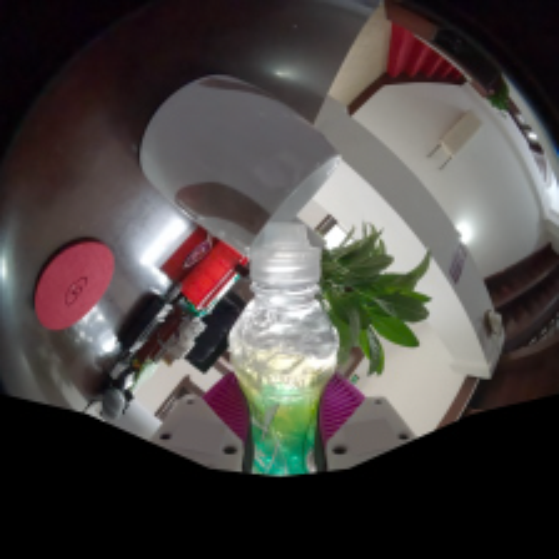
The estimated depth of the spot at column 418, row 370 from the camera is 2.50 meters.
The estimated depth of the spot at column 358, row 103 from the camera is 2.13 meters.
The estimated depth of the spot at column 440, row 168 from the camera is 2.01 meters.
